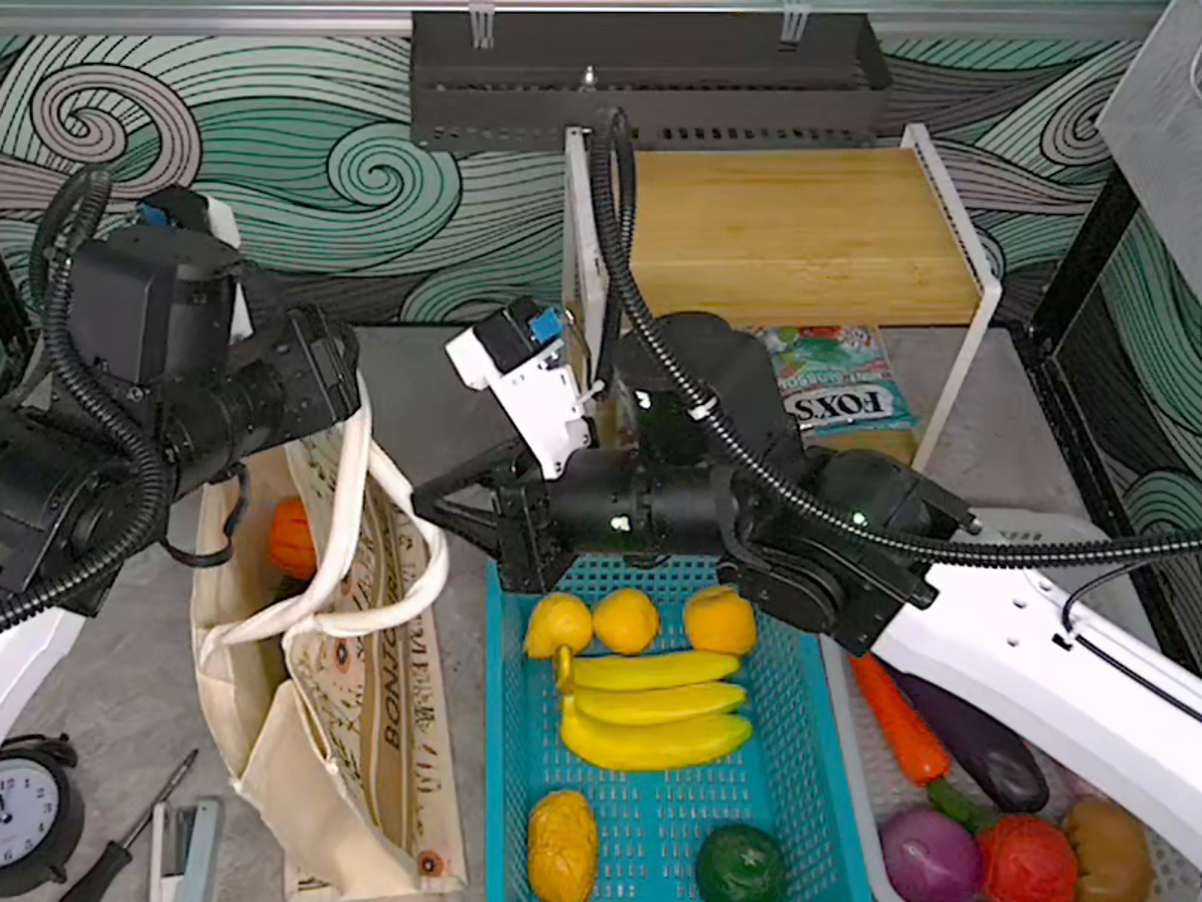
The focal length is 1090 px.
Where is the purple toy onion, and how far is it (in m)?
(932, 860), 0.797 m
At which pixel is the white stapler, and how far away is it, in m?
(184, 841), 0.844 m
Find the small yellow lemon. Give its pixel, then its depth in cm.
(562, 618), 94.6 cm
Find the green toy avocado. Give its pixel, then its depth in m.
(740, 869), 0.805 m
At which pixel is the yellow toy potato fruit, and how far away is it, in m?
(562, 836), 0.823 m
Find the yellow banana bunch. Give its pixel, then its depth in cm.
(655, 709), 89.9 cm
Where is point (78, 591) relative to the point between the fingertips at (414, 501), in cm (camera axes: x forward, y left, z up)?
-24.0, 11.0, -1.5
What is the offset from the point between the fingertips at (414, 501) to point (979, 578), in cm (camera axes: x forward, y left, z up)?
-17.7, -25.4, -1.9
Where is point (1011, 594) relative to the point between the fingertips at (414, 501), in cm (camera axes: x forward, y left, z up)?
-18.1, -26.6, -2.5
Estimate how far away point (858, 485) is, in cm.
49.2
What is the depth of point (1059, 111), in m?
1.07
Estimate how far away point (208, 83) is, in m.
1.04
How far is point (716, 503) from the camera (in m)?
0.53
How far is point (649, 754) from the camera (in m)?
0.89
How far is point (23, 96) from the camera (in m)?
1.05
